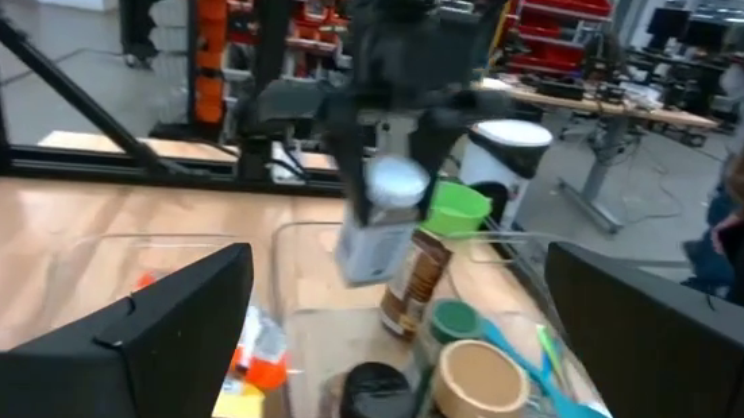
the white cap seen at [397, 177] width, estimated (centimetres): 4.4
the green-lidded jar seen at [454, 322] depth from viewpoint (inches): 13.2
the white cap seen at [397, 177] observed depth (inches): 11.8
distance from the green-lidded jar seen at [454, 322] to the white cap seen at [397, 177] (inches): 5.0
